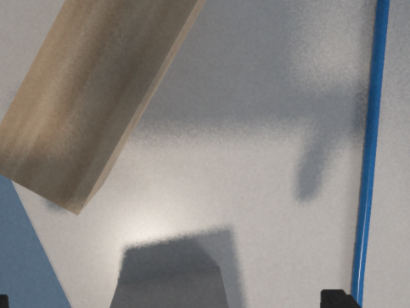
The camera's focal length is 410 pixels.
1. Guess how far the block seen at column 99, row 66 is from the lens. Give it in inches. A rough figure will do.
5
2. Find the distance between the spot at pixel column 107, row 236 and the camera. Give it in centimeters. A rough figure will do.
19
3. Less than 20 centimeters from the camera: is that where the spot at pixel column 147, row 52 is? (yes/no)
Yes
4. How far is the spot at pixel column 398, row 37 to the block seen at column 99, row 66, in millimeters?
134
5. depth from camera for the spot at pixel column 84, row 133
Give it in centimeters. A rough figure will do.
14
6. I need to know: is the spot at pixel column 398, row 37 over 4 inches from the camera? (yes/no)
Yes
